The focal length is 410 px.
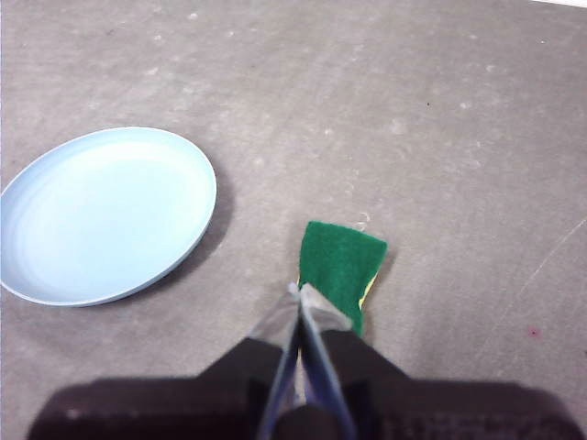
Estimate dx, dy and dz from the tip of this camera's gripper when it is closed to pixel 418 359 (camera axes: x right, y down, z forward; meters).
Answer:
(0.086, 0.074, 0.183)

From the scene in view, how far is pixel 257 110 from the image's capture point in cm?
48.9

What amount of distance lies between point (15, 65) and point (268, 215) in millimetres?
452

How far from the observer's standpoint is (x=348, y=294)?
0.31m

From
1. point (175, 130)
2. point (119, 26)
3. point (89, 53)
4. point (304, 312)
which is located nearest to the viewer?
point (304, 312)

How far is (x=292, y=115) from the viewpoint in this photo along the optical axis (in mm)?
480

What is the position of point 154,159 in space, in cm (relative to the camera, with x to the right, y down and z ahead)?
(-15.2, -6.1, 43.1)

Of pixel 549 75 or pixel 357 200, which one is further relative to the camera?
pixel 549 75

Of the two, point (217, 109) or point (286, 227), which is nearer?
point (286, 227)

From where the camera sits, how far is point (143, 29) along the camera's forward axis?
611 millimetres

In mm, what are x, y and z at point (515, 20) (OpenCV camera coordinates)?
(303, -280, 584)

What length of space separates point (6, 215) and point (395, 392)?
0.43 meters

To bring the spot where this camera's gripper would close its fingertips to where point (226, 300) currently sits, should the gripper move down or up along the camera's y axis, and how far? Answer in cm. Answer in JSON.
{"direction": "down", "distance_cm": 3.8}

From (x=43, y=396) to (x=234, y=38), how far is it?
0.49 m

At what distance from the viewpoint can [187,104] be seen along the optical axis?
0.50 m

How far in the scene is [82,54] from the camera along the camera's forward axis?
576 mm

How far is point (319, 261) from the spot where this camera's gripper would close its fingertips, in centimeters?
20.0

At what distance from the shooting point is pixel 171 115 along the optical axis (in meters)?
0.49

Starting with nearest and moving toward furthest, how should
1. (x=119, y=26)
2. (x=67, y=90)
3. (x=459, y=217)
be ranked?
(x=459, y=217)
(x=67, y=90)
(x=119, y=26)

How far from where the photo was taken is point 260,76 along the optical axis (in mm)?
530

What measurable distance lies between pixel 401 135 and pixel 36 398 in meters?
0.41

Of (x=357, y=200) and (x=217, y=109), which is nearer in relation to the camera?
(x=357, y=200)

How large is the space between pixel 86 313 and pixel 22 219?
0.12 metres

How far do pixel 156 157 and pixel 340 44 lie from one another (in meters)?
0.30

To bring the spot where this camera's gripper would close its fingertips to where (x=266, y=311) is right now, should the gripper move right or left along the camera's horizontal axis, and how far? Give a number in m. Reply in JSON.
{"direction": "left", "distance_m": 0.029}

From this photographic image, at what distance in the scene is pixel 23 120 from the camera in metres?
0.49

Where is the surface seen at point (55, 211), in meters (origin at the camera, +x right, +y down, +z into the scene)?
(-0.234, -0.007, 0.397)
